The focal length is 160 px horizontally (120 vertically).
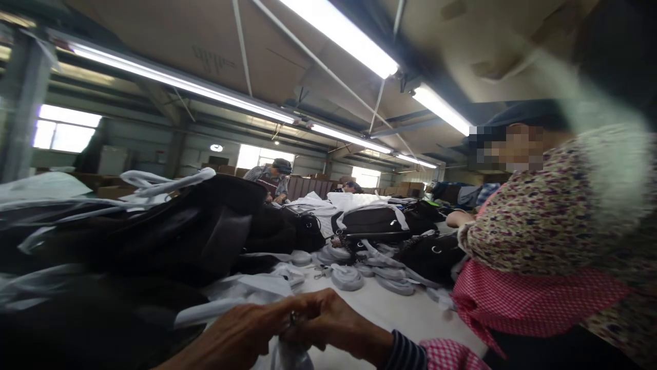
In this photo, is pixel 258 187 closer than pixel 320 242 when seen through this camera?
Yes

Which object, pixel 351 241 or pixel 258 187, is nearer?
pixel 258 187

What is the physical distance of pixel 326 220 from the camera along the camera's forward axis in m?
0.903

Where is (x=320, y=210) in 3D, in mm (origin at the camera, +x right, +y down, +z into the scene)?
(-44, 162, 738)

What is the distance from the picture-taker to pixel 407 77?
2.283 feet

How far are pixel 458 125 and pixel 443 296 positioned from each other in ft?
3.686

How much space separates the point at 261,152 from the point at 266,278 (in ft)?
21.671

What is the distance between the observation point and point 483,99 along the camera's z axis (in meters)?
0.789

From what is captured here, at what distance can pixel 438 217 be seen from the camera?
960 millimetres

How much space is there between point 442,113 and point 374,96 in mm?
407

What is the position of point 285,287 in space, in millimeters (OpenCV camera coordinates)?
(-101, 315, 368)

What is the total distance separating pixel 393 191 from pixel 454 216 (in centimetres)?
639.9

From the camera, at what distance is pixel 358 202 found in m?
1.062

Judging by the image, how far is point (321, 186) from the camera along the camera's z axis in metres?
5.160

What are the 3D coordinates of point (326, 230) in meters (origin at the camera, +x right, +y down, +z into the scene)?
(-0.016, 0.327, 0.847)

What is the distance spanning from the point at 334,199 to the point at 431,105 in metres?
0.894

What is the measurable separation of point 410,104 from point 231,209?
4.143 feet

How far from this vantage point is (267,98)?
3.774 ft

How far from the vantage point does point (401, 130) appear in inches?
60.09

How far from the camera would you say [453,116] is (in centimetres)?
91.5
